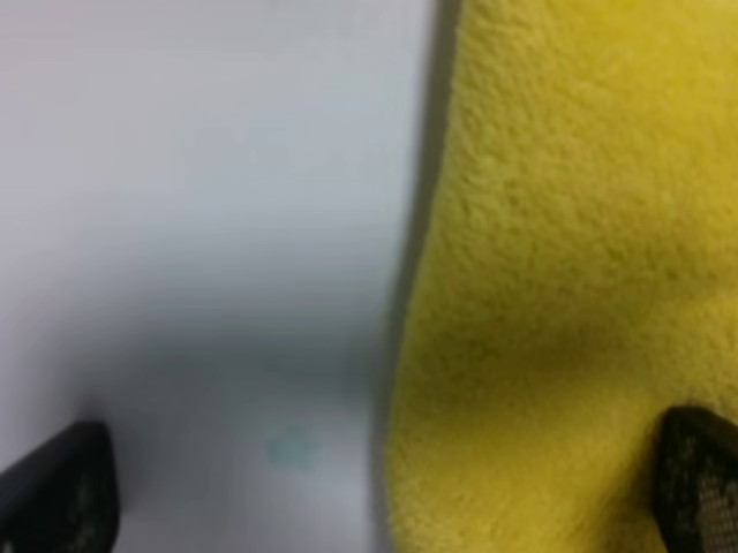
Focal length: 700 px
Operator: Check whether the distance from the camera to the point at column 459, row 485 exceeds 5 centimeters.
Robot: Yes
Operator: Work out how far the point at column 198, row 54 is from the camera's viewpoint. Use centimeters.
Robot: 9.7 centimeters
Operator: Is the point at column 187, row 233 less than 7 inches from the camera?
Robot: Yes
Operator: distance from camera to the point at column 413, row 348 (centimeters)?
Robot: 11.0 centimeters
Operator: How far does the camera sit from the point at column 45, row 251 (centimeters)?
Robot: 10.7 centimeters
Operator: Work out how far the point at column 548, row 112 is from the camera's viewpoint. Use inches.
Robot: 3.8 inches
